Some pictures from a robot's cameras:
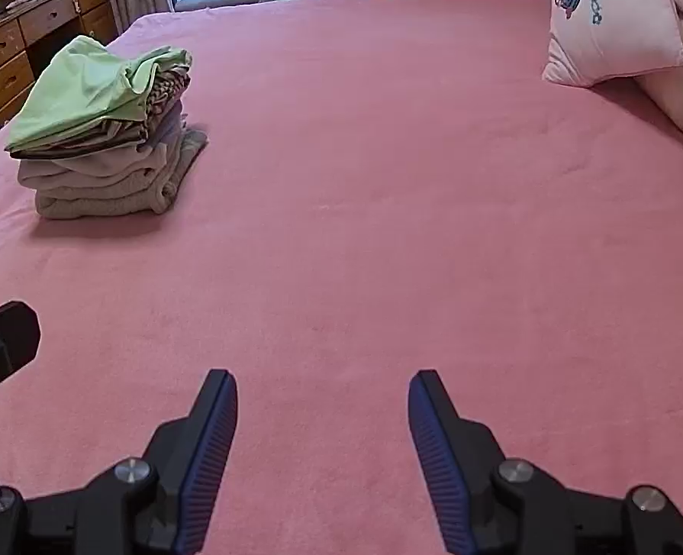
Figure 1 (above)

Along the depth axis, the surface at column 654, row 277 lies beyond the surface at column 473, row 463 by 0.398 metres.
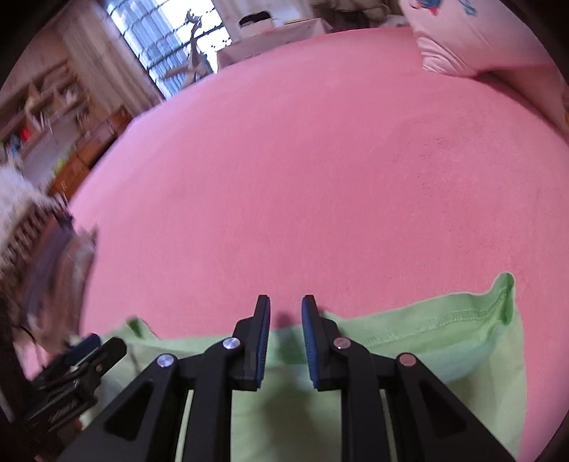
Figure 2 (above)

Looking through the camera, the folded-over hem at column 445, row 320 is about 0.096 metres away.
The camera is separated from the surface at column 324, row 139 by 0.214 metres.
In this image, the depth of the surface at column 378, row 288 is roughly 0.123 metres.
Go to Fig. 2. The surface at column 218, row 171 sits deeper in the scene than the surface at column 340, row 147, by 0.043 metres.
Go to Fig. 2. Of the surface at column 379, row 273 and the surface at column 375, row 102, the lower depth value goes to the surface at column 379, row 273.
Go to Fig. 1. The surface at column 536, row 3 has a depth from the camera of 1.315 metres.
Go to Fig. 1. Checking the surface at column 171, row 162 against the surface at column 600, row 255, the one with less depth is the surface at column 600, row 255.
